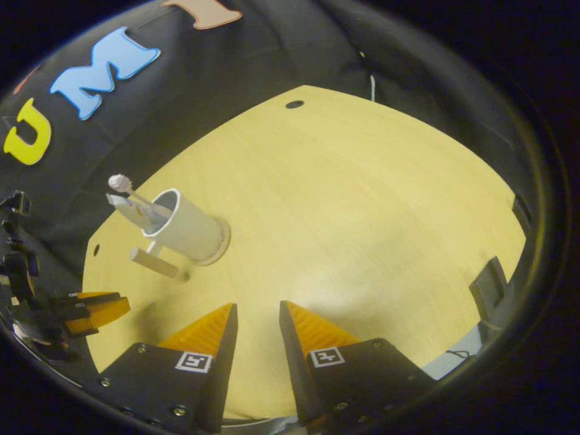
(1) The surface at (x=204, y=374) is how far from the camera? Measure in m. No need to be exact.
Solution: 0.05 metres
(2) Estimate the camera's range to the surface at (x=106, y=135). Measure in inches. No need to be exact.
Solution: 15 inches
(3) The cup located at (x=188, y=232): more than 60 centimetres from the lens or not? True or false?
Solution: false
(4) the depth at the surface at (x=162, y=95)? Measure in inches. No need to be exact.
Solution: 16 inches
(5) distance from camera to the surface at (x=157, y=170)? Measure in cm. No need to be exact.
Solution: 60 centimetres
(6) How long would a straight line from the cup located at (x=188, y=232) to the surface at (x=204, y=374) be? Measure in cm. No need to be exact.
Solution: 22 centimetres
